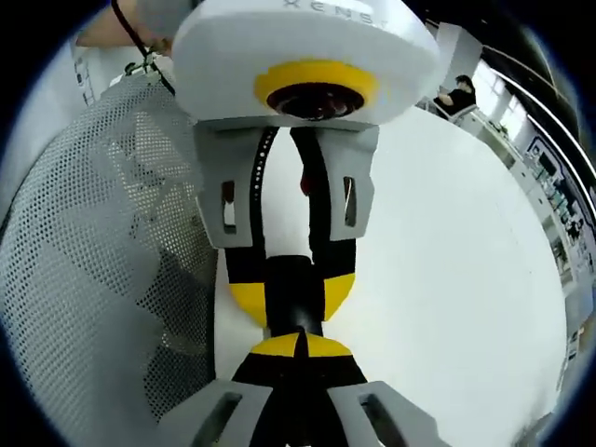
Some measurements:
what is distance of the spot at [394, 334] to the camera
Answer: 151 millimetres from the camera.
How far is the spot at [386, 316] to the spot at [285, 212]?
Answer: Looks like 147 millimetres.
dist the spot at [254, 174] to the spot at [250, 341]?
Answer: Around 128 millimetres, point to point.
